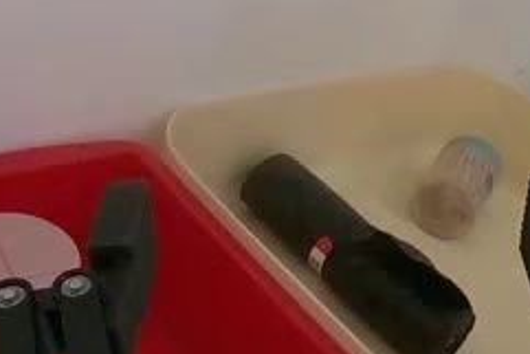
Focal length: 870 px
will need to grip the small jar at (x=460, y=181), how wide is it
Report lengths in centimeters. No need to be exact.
roughly 5 cm
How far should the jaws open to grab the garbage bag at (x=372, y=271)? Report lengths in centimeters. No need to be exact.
roughly 5 cm
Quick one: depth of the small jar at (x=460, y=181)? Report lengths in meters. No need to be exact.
roughly 0.65 m
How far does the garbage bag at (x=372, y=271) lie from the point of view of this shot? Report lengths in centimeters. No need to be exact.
roughly 54 cm
